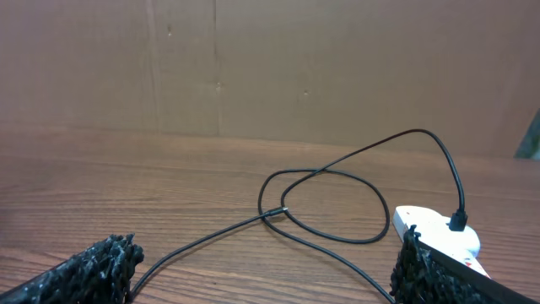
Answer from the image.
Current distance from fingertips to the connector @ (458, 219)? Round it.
Around 28 cm.
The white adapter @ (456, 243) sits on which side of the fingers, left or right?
Right.
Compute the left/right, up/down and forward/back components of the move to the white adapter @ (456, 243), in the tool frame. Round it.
Right: 19 cm / down: 13 cm / forward: 14 cm.
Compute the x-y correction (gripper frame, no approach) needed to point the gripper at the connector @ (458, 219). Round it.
Right: 20 cm / down: 11 cm.
